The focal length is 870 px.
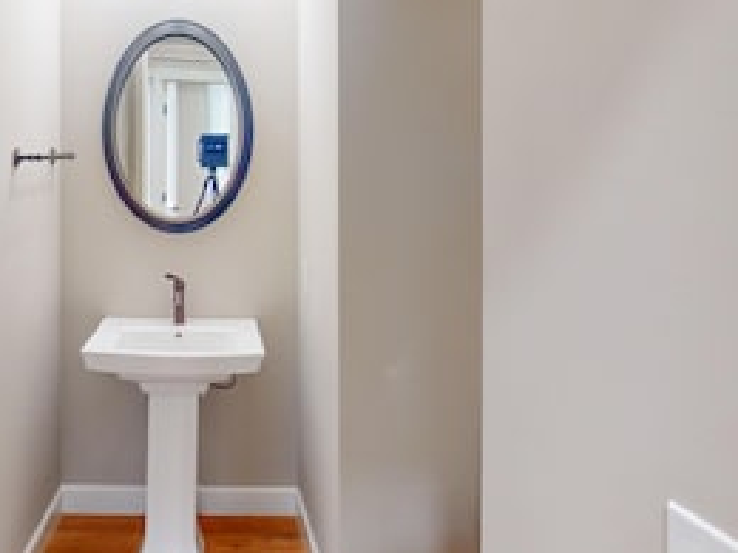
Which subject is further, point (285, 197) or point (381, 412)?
point (285, 197)

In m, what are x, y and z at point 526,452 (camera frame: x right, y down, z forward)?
(0.18, 0.22, 1.10)

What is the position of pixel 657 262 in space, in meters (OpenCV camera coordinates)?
(0.24, -0.01, 0.80)

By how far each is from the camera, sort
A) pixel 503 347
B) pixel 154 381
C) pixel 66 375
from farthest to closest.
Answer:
pixel 66 375 → pixel 154 381 → pixel 503 347

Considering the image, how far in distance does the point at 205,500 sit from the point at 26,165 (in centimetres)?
162

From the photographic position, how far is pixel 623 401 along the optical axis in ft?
2.81

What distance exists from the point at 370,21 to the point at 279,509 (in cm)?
215

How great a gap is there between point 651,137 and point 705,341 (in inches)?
7.6

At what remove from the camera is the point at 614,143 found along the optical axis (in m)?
0.88

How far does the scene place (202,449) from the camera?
3692 millimetres

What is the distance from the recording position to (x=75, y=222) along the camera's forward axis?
3586mm

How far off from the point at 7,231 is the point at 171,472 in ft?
3.44

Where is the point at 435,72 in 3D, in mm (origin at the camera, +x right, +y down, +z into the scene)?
(168, -564, 2534)

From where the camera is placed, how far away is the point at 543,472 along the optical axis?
105cm

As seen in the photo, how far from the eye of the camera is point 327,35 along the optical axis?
274 cm

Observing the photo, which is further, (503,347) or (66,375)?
(66,375)

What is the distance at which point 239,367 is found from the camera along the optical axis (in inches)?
114

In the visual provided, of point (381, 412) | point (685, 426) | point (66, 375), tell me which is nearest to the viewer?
point (685, 426)

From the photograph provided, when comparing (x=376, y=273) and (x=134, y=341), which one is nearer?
(x=376, y=273)

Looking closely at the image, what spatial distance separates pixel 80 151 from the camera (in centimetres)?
360

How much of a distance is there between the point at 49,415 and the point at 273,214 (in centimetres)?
126

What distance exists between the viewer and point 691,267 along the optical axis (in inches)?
29.3

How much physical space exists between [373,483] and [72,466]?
1.71 m
